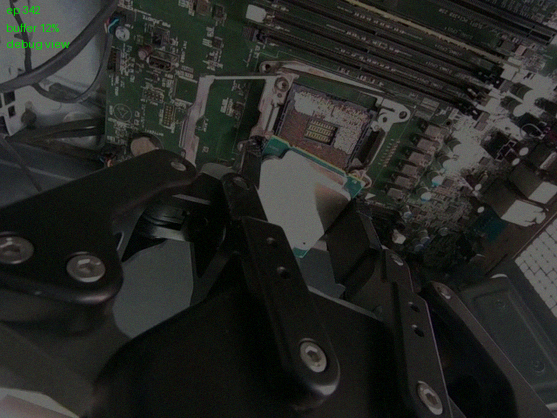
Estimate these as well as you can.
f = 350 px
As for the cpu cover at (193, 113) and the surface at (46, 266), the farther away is the cpu cover at (193, 113).
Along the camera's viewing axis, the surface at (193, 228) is 11.3 cm out.
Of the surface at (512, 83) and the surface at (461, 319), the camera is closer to the surface at (461, 319).
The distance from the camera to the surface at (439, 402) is 6.7 cm.
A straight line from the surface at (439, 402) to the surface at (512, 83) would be 20.3 cm long.
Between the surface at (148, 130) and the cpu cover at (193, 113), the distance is 8.2 cm.
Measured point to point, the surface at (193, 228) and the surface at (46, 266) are 5.4 cm apart.
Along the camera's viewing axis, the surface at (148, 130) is 23.9 cm out.
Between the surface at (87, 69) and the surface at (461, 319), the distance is 25.6 cm.
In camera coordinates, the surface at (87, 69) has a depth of 22.9 cm.
